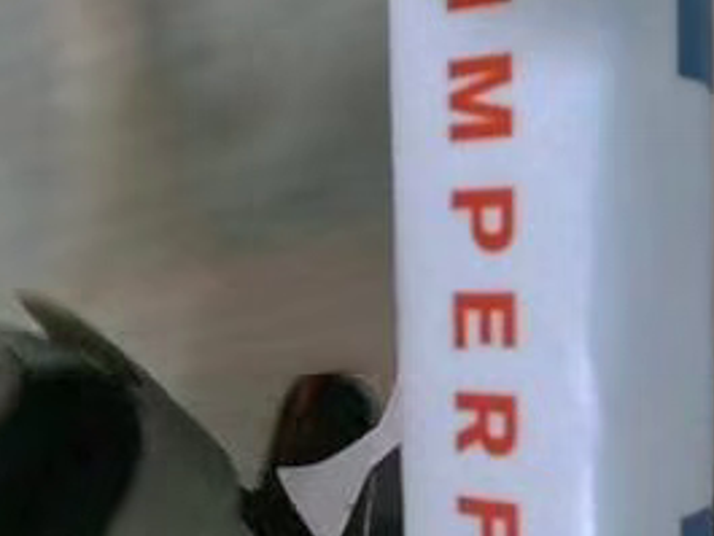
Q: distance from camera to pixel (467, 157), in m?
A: From where the picture was taken, pixel (467, 157) is about 0.062 m away.
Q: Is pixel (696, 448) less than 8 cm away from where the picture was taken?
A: yes
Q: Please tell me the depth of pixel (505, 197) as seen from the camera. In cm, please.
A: Pixel (505, 197) has a depth from the camera of 6.1 cm.
